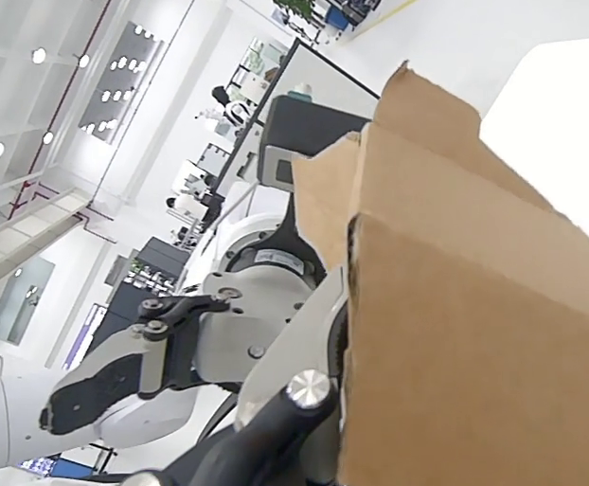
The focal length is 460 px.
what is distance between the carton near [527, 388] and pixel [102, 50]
7.524 meters
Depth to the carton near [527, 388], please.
0.064 meters
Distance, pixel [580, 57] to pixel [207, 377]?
0.493 meters
